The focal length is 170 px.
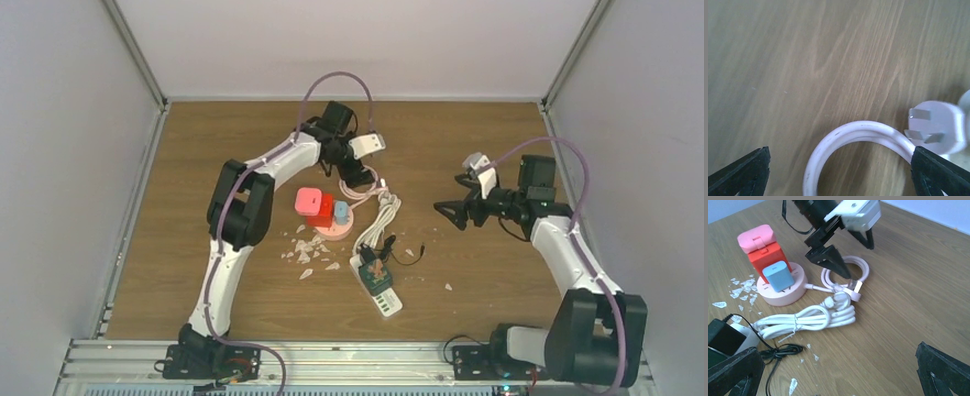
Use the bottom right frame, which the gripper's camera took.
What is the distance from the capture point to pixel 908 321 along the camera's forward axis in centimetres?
28.0

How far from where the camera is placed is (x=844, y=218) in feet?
0.774

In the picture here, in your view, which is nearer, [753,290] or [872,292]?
[872,292]

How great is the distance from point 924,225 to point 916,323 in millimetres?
301

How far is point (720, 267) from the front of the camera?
43.6 centimetres

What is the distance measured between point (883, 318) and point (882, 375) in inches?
3.69

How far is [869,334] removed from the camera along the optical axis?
27.4 cm

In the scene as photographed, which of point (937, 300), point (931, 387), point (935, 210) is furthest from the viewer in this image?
point (935, 210)

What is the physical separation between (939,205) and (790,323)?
478 mm

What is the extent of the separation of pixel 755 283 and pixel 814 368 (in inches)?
9.72

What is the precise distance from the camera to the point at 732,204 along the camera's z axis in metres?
0.651

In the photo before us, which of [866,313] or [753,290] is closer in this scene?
[866,313]

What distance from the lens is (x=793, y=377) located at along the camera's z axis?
0.248 metres

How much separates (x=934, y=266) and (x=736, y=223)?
2.102ft

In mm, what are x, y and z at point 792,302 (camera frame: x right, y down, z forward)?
(-94, 9, 330)

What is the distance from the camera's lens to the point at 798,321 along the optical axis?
271 mm

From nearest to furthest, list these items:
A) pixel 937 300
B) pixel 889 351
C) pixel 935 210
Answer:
pixel 889 351
pixel 937 300
pixel 935 210

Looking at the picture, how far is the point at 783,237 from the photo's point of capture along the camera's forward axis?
482 millimetres

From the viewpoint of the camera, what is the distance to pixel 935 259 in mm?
357

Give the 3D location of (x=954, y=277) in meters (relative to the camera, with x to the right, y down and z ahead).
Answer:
(0.228, -0.041, 0.323)

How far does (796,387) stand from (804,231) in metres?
0.405

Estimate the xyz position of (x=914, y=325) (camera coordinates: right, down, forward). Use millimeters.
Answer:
(126, 46, 274)

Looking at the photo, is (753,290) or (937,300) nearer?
(937,300)
